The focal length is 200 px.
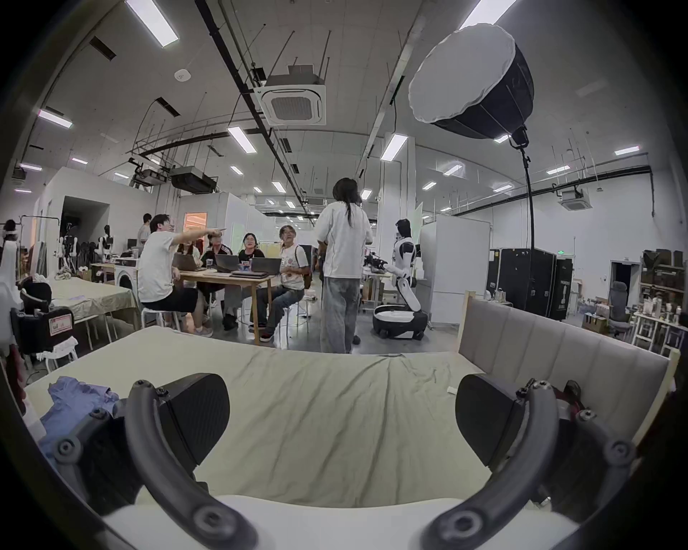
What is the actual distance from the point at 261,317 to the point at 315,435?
1.990 m

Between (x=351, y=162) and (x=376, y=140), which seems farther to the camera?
(x=351, y=162)

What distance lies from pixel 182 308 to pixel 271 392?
1.550 metres

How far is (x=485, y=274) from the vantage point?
110.01 inches

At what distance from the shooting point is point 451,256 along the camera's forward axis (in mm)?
2847

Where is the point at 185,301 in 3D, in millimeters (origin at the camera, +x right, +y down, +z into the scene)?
(-1513, 251, 1550)

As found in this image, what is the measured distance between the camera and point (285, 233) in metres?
2.302

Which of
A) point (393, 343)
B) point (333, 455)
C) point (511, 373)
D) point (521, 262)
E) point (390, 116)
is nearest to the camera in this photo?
point (333, 455)

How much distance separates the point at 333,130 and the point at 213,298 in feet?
18.723

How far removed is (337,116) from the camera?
14.829 ft

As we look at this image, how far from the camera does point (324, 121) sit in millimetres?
2747

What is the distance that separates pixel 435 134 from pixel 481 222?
389.3cm

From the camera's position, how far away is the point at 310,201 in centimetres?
829.1

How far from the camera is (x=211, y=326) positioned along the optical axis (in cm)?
220.8

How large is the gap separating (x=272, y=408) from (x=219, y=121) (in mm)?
6277

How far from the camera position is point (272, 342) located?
206.8cm

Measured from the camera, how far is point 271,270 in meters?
2.001

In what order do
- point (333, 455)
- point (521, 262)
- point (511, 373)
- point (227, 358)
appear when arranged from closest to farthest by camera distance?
point (333, 455) → point (511, 373) → point (227, 358) → point (521, 262)

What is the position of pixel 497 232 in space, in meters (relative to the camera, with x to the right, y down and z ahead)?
(5.630, -1.578, 5.983)

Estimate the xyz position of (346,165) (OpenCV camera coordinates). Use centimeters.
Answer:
(8.8, -422.5, 710.5)

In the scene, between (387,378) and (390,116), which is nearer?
(387,378)

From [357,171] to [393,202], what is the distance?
6.544 feet

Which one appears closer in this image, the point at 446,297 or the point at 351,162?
the point at 446,297
